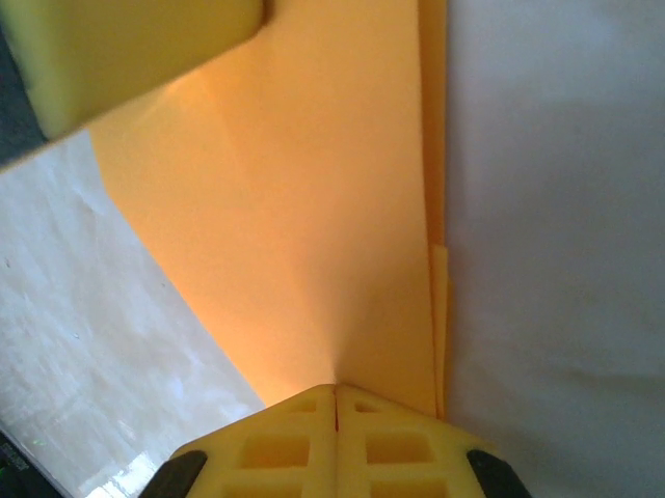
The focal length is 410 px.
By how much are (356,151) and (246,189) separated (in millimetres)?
28

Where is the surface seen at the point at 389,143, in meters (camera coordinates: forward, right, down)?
(0.064, 0.009, -0.017)

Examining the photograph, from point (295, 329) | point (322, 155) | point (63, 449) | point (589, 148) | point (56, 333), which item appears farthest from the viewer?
point (63, 449)

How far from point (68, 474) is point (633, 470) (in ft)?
1.097

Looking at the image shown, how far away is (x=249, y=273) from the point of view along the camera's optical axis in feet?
0.309

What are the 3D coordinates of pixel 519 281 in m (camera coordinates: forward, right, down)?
(0.062, 0.028, 0.004)

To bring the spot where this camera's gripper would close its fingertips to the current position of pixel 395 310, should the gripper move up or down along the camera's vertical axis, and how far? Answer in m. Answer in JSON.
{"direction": "up", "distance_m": 0.025}

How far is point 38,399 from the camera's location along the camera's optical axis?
0.823 feet

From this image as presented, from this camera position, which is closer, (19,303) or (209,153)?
(209,153)

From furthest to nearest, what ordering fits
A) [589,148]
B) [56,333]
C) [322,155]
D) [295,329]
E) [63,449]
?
[63,449] → [56,333] → [295,329] → [322,155] → [589,148]

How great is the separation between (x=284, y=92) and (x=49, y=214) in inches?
4.87

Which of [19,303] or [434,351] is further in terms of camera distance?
[19,303]

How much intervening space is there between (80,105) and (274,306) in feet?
0.186

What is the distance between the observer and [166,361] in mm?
136

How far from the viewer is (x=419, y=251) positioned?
0.067 meters

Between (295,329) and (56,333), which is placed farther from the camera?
(56,333)

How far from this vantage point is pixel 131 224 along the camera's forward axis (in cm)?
11.9

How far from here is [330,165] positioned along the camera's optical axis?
0.071 metres

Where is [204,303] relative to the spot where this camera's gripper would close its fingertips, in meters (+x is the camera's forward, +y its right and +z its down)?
(0.017, -0.035, -0.022)

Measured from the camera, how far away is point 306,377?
0.313ft

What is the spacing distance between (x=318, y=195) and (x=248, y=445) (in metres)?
0.045

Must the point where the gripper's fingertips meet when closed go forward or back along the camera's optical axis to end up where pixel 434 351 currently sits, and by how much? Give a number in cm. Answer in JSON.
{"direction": "back", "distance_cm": 2.0}

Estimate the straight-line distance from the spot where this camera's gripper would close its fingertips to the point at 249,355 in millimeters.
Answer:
27

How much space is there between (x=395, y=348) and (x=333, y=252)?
2.2 centimetres

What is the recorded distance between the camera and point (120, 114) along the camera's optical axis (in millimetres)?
104

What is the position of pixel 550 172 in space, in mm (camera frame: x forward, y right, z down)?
(55, 29, -11)

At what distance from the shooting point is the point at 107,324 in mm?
153
